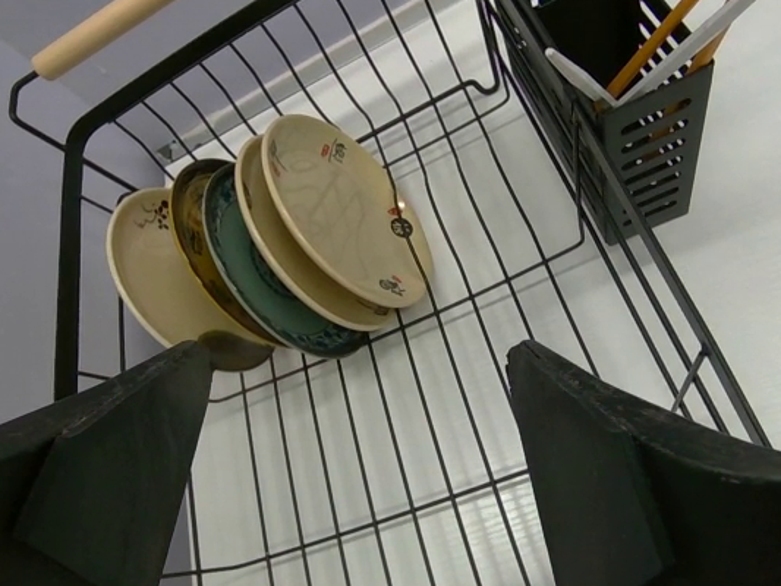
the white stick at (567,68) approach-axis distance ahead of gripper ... 5 inches
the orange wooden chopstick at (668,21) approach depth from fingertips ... 6 inches
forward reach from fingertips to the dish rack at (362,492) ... 2 inches
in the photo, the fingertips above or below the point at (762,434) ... above
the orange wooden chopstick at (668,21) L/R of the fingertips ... right
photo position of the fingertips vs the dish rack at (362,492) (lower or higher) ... higher
